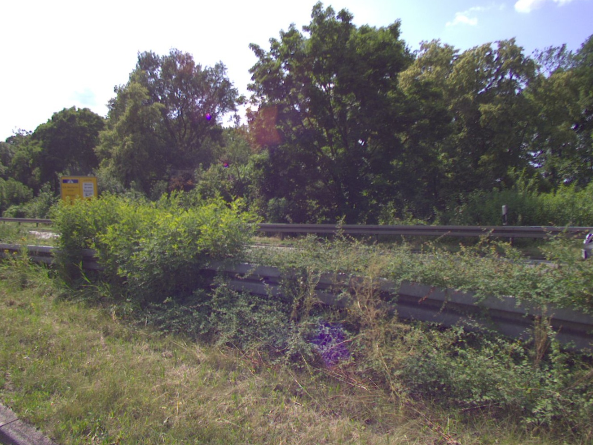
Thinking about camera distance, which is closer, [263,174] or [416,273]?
[416,273]

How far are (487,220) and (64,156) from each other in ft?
239

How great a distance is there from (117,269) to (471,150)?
109ft

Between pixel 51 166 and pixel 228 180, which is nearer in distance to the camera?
pixel 228 180

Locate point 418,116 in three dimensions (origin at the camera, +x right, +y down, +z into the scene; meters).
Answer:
(4.52, -3.85, 17.44)

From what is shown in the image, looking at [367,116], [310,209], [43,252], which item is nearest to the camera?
[43,252]

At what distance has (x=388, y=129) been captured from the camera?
1671cm

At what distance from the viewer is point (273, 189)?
854 inches

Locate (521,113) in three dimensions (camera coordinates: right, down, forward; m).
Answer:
(14.88, -7.10, 31.90)

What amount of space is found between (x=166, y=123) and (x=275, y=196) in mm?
27301

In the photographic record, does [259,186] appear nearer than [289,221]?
No

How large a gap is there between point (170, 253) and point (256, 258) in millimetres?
1098

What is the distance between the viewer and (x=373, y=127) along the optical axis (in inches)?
651

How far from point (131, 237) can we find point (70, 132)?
69675mm

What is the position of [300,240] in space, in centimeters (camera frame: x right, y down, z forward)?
(3, 19, 486)

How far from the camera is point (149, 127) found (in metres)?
40.8

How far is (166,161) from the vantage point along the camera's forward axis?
42.1m

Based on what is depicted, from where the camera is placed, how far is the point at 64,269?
20.7 ft

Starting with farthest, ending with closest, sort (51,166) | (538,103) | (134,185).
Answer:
(51,166) → (134,185) → (538,103)

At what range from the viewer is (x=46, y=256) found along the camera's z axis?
7.35 meters

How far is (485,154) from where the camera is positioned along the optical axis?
1317 inches

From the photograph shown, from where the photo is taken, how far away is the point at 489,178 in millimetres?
32745

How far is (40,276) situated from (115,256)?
8.29ft
